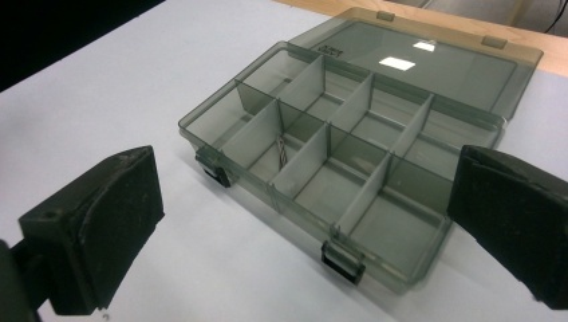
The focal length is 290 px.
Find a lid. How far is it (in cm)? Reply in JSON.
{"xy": [474, 69], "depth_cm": 27.5}
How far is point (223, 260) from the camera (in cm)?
20.0
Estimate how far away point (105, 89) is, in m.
0.34
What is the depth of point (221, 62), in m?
0.34
